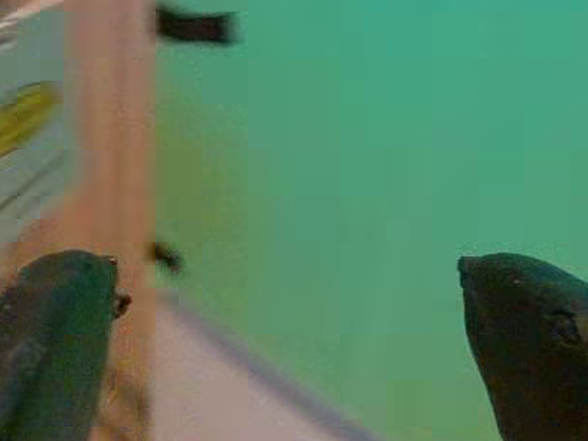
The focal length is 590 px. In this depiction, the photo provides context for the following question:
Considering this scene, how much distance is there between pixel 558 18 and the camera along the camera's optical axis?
0.613 ft

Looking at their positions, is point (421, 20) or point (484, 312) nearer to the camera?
point (484, 312)

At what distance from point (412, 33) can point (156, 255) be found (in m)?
0.219

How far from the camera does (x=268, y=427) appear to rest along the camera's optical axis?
1.209 ft

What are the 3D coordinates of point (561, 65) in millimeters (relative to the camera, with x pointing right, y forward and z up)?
(85, 191, 49)

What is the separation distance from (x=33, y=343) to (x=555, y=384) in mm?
63

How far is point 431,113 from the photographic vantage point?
0.221 m

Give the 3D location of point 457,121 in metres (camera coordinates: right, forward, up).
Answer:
(0.059, 0.216, 0.036)

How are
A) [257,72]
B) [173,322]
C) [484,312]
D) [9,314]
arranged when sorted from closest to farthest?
[9,314] < [484,312] < [257,72] < [173,322]

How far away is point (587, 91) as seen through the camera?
7.44 inches

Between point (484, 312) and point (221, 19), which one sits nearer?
point (484, 312)

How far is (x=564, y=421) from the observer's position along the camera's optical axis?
2.89 inches

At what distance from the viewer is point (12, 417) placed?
58 mm

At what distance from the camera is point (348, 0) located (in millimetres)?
225

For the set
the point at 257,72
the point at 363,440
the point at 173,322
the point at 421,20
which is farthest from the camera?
the point at 173,322

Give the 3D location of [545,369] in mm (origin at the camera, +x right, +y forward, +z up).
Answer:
(32, 77, -19)

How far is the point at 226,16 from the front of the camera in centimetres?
26.3

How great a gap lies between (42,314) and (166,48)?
248mm

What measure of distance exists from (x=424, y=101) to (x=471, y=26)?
3.1 centimetres

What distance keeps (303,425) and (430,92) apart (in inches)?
8.57

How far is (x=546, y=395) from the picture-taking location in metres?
0.077

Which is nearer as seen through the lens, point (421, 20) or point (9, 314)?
point (9, 314)

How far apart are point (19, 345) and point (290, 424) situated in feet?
1.023
